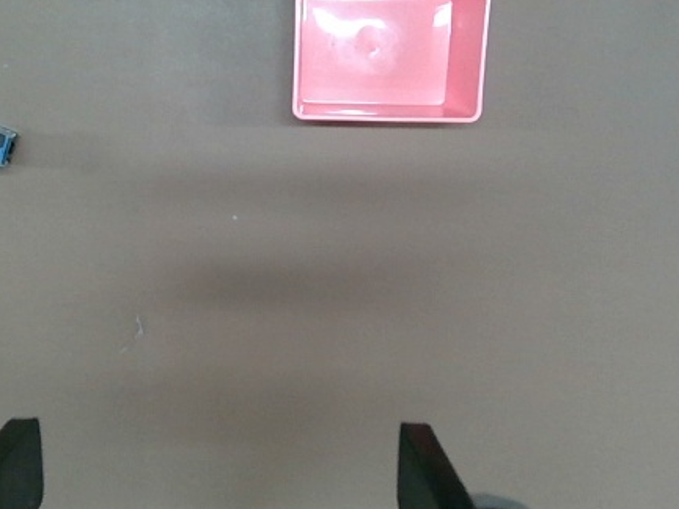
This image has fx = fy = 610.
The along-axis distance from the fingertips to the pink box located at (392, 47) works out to 38 centimeters.
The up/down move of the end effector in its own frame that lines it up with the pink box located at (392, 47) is 16 centimeters up.
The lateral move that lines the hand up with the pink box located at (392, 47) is 12 centimeters to the right.
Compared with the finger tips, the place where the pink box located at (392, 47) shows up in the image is higher.
